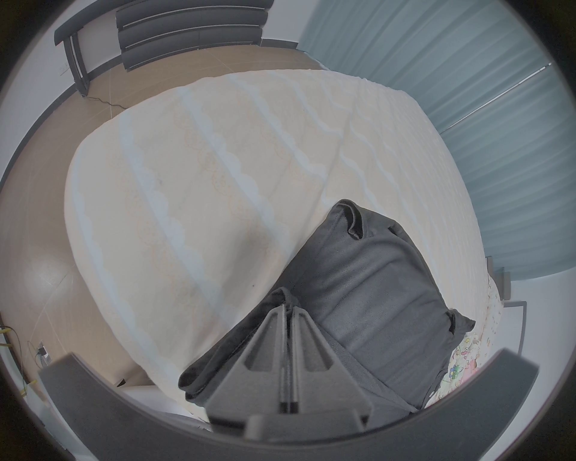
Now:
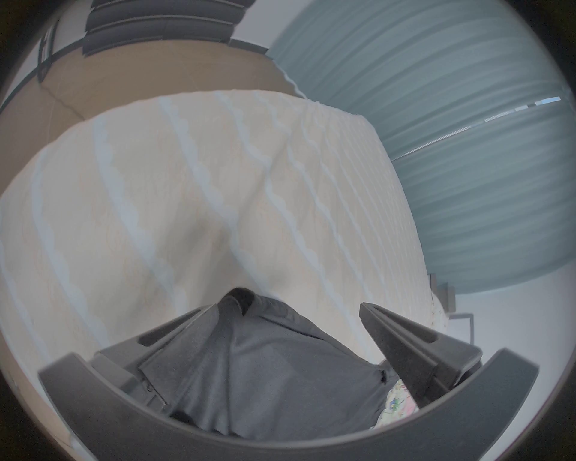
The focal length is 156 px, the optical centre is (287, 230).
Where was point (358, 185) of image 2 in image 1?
[412, 142]
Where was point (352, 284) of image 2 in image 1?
[421, 211]
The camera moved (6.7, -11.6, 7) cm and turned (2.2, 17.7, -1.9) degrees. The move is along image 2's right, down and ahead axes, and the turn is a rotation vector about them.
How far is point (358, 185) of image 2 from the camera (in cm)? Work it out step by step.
Same point in image 1: (412, 142)
Lens distortion: too large to triangulate
Depth ≈ 37.5 cm
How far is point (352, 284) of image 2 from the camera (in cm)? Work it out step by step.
Same point in image 1: (421, 211)
Lens distortion: too large to triangulate
Depth ≈ 25.9 cm
